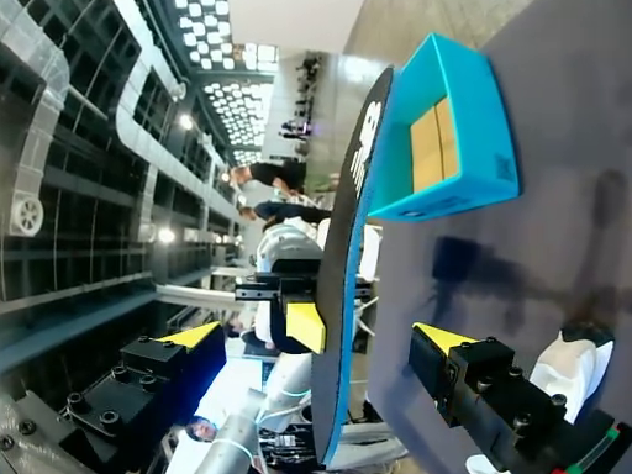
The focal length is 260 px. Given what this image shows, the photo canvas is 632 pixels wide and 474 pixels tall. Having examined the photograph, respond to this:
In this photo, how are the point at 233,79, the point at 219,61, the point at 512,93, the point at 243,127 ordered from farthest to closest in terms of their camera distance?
the point at 243,127 > the point at 233,79 > the point at 219,61 > the point at 512,93

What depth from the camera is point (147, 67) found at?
3.984m

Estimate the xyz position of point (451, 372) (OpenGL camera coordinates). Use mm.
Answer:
(47, -47, -73)

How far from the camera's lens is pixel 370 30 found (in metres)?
3.079

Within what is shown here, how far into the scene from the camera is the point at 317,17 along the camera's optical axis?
3.802 m

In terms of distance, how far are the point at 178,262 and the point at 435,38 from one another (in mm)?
7727

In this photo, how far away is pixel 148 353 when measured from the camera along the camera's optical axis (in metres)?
0.062

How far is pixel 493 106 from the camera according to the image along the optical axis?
1.079ft

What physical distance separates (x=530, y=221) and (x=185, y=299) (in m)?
6.732

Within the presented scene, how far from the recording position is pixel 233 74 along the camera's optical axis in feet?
20.003

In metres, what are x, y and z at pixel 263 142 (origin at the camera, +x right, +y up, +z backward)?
(-1.512, 2.710, -7.034)

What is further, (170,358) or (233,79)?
(233,79)

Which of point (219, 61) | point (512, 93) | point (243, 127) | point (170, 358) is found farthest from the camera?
point (243, 127)

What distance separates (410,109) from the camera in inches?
23.69

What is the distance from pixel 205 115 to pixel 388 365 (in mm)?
8135

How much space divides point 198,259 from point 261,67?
578.8cm

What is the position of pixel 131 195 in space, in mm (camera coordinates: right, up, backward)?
(-4355, 957, -4961)

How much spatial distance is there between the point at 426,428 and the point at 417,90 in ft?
2.687

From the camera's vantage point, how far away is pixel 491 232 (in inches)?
15.37

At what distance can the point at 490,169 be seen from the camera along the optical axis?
310 mm

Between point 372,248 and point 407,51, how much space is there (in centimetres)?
211.2

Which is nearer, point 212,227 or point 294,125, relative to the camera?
point 294,125

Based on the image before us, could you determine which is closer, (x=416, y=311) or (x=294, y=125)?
(x=416, y=311)
